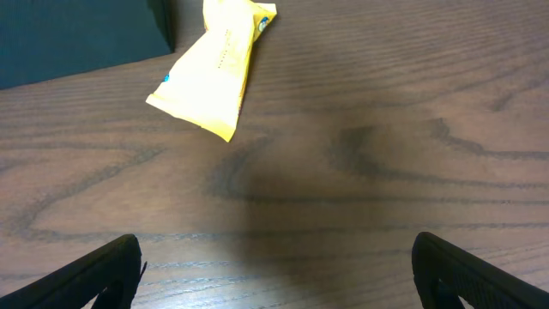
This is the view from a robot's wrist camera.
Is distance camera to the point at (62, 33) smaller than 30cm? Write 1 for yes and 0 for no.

1

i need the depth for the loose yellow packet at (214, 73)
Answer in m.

0.204m

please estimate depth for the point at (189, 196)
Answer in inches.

7.8in

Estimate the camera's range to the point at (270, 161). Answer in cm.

20.7cm

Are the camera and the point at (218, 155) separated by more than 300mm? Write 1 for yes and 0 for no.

0

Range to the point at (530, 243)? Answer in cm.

18.8cm

